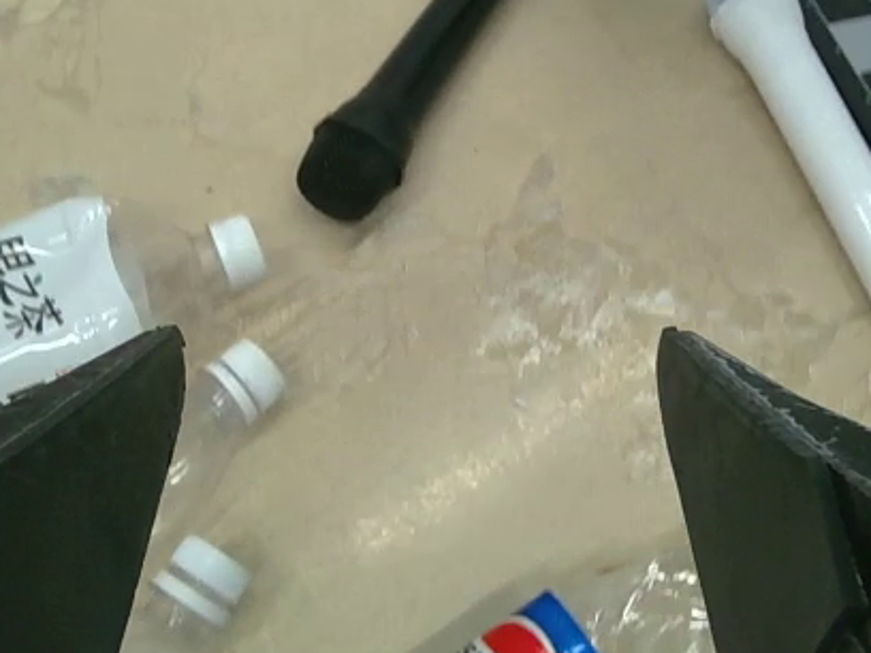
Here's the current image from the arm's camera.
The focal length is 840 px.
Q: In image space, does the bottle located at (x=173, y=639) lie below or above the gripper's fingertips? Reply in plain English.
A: In the photo, the bottle located at (x=173, y=639) is below the gripper's fingertips.
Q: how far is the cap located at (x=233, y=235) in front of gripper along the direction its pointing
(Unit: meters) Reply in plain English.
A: 0.14 m from the fingertips.
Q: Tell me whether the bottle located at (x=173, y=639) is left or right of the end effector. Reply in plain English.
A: From what I can see, left.
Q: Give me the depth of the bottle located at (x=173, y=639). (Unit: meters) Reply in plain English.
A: I'd say 0.31 m.
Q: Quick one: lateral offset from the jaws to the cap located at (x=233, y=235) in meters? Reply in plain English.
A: Just about 0.09 m to the left.
